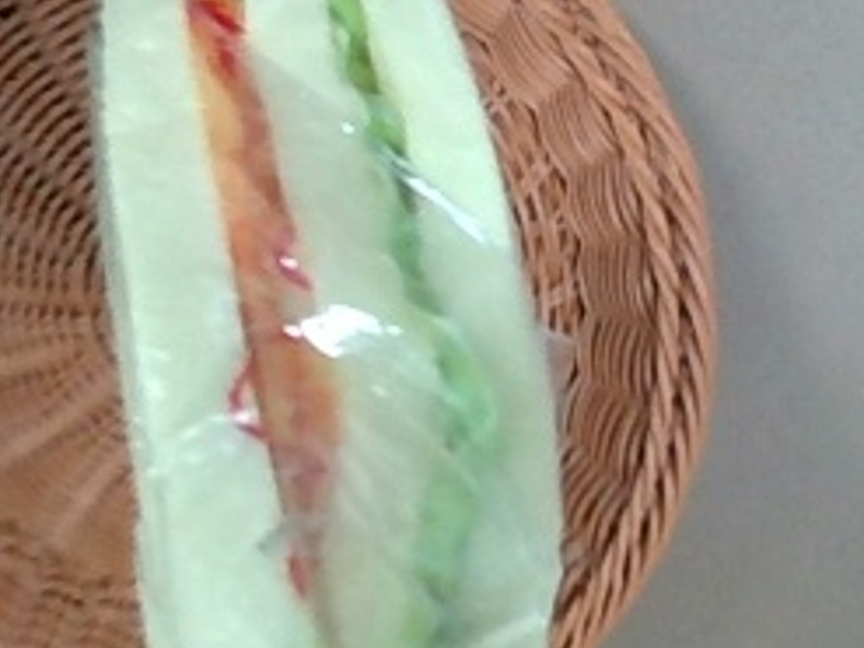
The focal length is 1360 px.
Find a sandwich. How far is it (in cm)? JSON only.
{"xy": [327, 331], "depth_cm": 13.8}
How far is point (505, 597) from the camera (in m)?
0.131
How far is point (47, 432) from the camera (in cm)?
42.8
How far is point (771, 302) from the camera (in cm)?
40.0
